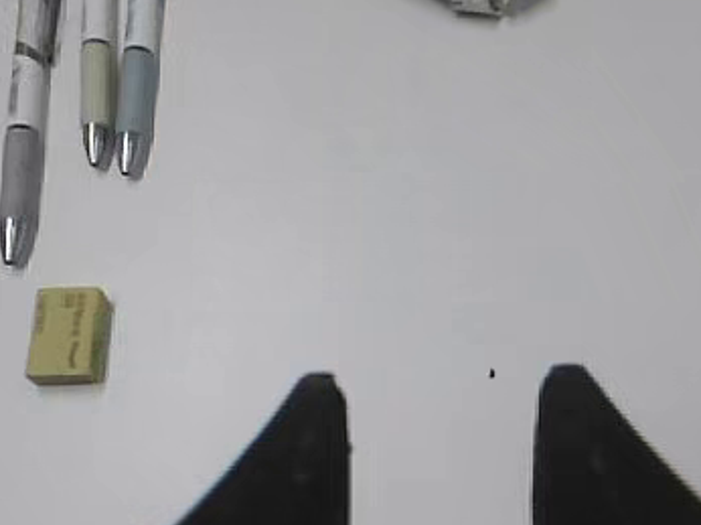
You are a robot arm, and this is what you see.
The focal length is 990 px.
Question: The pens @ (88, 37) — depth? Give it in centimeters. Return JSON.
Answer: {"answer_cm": 38.6}

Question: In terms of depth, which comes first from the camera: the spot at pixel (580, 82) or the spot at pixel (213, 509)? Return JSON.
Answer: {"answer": "spot at pixel (213, 509)"}

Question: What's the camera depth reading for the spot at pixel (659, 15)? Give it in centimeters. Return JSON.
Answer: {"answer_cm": 38.3}

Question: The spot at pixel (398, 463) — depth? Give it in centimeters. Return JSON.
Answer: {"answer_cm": 31.8}

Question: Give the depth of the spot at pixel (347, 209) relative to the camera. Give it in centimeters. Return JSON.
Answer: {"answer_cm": 35.6}

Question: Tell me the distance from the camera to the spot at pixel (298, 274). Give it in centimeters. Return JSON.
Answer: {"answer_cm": 34.7}

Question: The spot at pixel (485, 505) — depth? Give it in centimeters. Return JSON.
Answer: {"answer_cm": 31.1}

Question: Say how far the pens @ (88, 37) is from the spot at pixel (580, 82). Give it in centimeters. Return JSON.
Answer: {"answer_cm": 18.6}

